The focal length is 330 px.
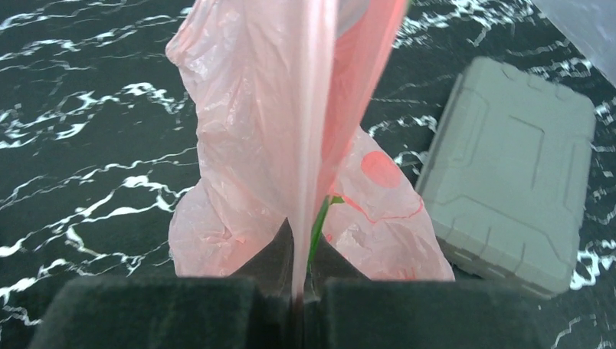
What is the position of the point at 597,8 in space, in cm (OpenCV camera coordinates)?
(32.3, -18.5, 37.3)

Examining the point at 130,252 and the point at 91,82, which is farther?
the point at 91,82

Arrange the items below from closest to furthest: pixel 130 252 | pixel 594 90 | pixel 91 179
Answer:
pixel 130 252 < pixel 91 179 < pixel 594 90

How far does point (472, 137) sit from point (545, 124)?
72mm

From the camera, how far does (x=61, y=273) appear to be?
25.6 cm

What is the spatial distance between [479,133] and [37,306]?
0.37 metres

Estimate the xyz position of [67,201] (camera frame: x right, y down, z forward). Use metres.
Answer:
(-0.208, 0.023, 0.282)

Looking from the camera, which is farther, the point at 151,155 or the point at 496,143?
the point at 151,155

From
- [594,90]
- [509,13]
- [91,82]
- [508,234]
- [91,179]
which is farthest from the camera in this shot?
[509,13]

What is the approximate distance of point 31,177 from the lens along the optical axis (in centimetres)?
28.9

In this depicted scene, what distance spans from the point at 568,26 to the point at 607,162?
0.603 ft

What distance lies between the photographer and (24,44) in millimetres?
355

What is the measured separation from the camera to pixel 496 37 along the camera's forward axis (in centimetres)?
40.2

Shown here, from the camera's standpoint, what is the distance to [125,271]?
0.26m

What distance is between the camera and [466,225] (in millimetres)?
243

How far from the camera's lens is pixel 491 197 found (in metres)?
0.25

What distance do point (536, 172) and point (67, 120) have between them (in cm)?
42.4

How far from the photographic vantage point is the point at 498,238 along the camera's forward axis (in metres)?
0.24

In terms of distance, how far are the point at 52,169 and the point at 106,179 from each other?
0.168ft

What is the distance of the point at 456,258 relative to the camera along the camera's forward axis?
256 millimetres

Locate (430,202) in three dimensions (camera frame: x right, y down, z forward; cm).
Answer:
(9.3, 2.1, 25.1)
